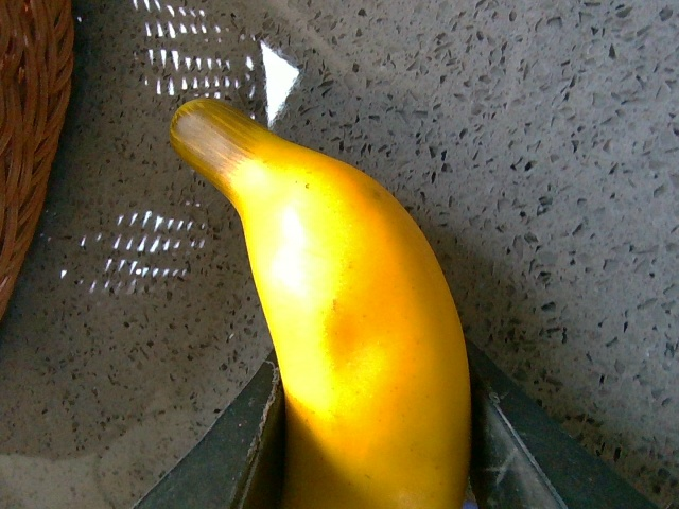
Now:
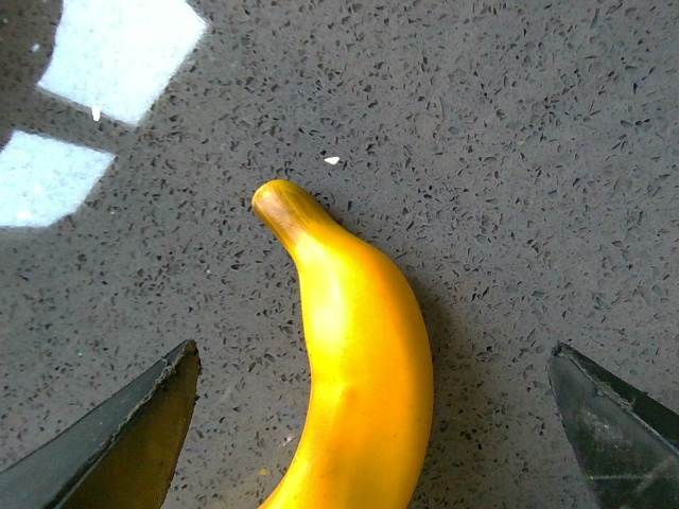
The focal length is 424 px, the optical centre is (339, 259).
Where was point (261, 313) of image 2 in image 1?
out of view
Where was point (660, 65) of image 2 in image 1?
out of view
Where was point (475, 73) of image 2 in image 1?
out of view
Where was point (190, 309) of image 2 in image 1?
out of view
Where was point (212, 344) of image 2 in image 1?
out of view
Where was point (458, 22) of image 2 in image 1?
out of view
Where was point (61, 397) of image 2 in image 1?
out of view
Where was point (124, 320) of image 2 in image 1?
out of view
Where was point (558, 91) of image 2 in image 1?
out of view
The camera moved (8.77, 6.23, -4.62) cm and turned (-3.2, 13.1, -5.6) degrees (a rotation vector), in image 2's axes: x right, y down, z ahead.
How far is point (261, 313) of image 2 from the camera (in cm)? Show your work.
Same point in image 1: out of view, so can't triangulate
Depth ≈ 15.2 cm
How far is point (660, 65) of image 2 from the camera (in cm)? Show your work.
Same point in image 1: out of view, so can't triangulate
Depth ≈ 13.2 cm
